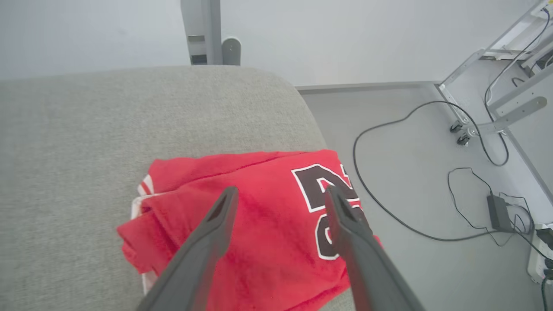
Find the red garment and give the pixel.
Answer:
(259, 224)

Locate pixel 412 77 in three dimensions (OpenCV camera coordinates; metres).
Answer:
(0.553, -0.313, 0.860)

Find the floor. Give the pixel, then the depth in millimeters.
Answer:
[410,129], 806 millimeters

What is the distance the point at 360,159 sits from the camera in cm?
70.5

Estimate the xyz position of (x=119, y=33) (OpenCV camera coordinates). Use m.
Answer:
(-0.269, -0.210, 0.361)

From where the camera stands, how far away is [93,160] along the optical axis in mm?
222

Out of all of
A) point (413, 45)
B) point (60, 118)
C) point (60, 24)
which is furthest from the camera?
point (413, 45)

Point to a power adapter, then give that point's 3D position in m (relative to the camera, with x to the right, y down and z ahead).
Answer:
[499, 211], at (0.743, 0.189, 0.685)

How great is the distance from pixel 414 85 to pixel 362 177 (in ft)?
1.89

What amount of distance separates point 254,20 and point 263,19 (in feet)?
0.07

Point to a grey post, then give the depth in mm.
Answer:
(214, 34), 465 mm

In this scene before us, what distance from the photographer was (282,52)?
0.57 metres

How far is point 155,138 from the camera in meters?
0.25

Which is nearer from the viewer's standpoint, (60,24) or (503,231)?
(60,24)

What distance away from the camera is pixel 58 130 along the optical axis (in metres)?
0.23

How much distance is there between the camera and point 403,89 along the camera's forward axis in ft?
3.00

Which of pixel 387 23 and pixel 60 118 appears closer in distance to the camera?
pixel 60 118

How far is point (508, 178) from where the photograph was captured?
77.6 cm

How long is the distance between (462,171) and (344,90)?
1.690 feet

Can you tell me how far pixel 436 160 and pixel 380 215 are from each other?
1.108ft

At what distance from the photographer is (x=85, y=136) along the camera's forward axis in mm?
235
